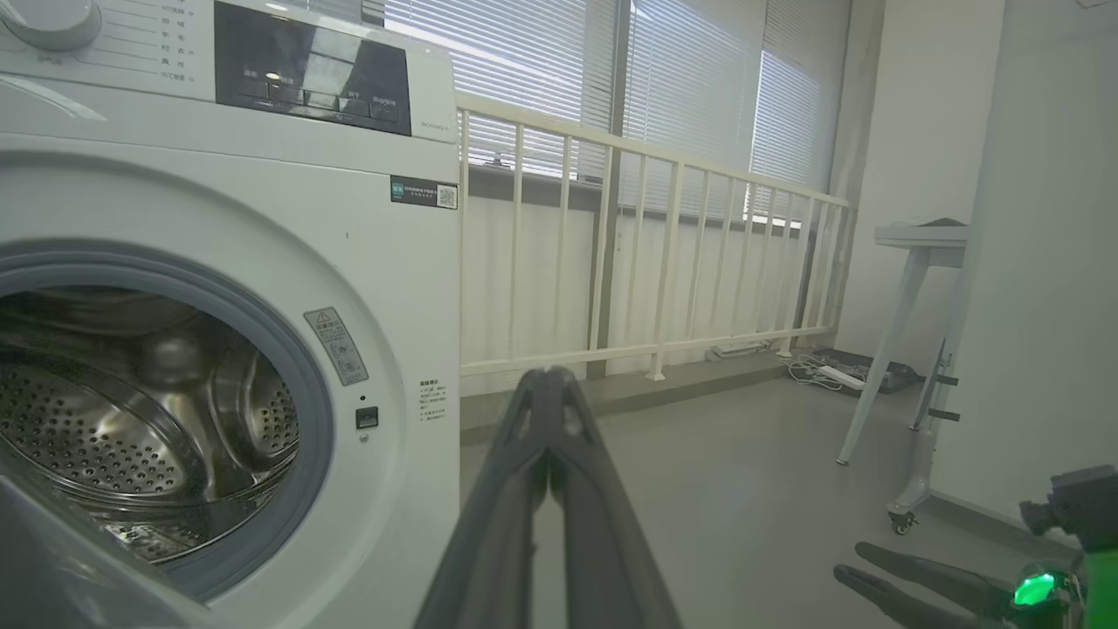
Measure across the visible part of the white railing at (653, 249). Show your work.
True span ≈ 89.0 cm
Endpoints: (651, 377), (655, 146)
Span in the image = sqrt((655 - 651)^2 + (377 - 146)^2) = 231 px
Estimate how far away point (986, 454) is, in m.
0.96
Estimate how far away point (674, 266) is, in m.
1.67
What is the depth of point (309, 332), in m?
0.38
